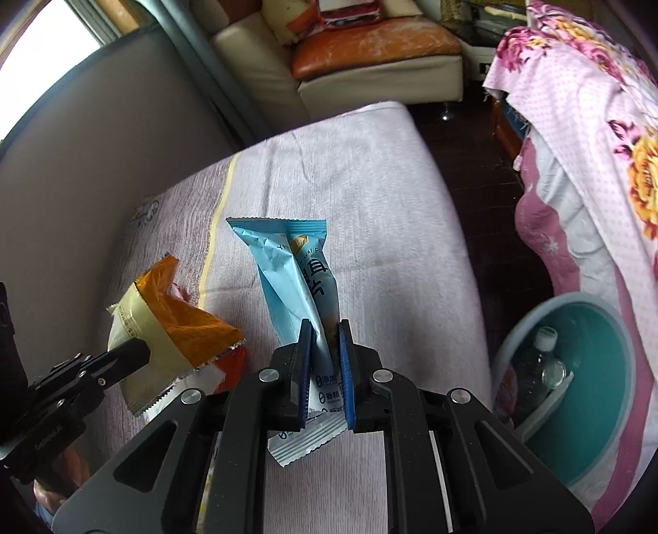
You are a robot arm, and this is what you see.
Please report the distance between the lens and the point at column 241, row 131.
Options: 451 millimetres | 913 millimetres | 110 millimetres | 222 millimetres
913 millimetres
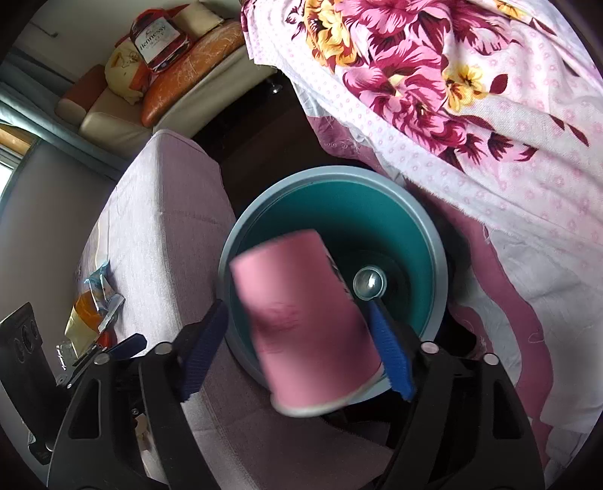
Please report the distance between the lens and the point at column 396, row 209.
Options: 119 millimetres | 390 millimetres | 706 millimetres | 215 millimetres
215 millimetres
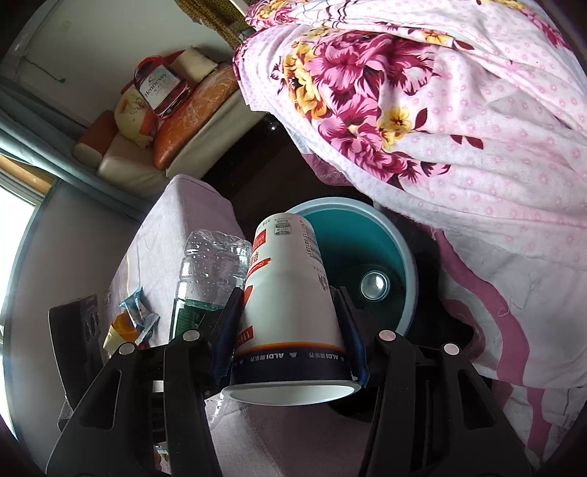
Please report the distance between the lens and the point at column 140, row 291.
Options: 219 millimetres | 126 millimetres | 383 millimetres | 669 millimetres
383 millimetres
